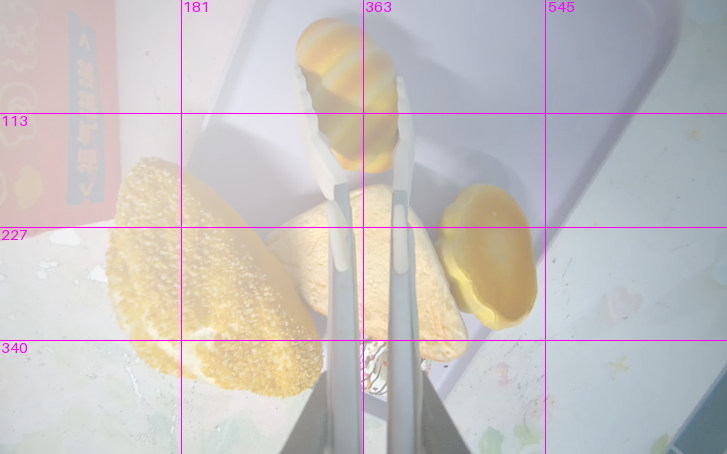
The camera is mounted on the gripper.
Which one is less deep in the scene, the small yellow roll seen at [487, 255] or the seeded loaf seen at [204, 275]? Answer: The seeded loaf.
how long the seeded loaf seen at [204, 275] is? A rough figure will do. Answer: 0.15 meters.
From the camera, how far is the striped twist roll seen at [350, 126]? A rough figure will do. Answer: 0.14 meters.
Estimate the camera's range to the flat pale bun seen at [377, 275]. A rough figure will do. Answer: 0.17 meters.
